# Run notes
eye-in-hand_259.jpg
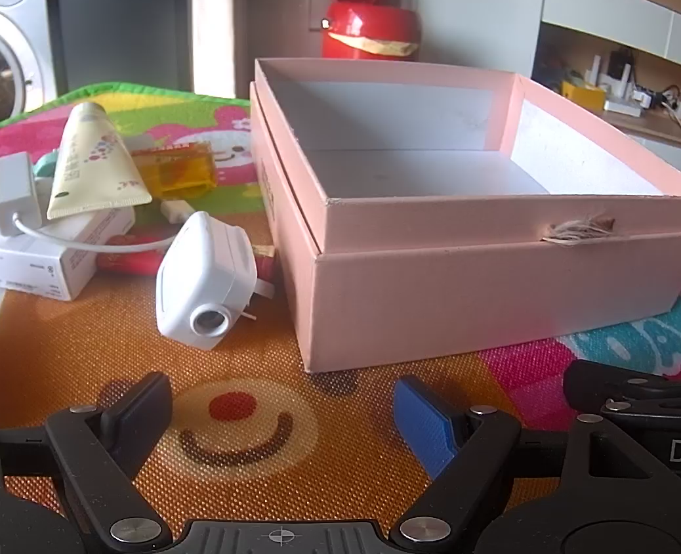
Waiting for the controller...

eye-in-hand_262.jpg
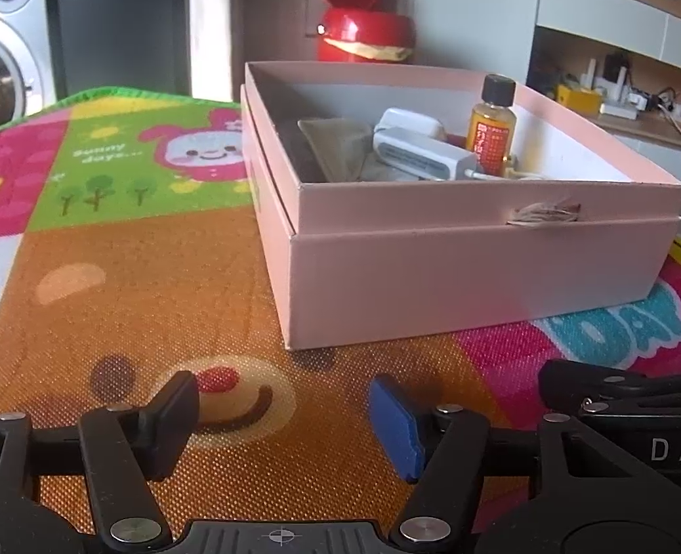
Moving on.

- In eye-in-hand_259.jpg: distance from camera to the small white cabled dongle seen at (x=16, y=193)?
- roughly 18.1 cm
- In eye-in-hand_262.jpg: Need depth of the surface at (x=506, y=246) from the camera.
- roughly 18.1 cm
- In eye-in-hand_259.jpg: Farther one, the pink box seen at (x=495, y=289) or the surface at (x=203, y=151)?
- the surface at (x=203, y=151)
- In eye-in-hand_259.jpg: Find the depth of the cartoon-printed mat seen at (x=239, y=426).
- roughly 15.4 cm
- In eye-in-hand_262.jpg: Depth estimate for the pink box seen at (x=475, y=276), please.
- roughly 18.7 cm
